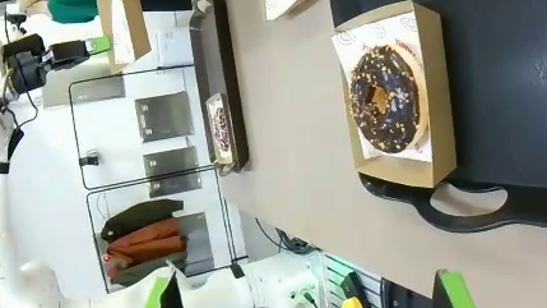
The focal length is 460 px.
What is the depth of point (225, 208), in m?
4.605
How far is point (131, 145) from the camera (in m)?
4.260
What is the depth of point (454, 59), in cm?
34.5
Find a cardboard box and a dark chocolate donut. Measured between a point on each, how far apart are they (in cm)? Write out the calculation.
Cardboard box: at (119, 5), depth ≈ 63.8 cm
Dark chocolate donut: at (385, 100), depth ≈ 38.9 cm
Gap in the image plane ≈ 38.9 cm
Depth gap = 63.8 − 38.9 = 24.9 cm
Distance = √(gap in the image plane² + depth gap²) = √(38.9² + 24.9²) = 46.2 cm
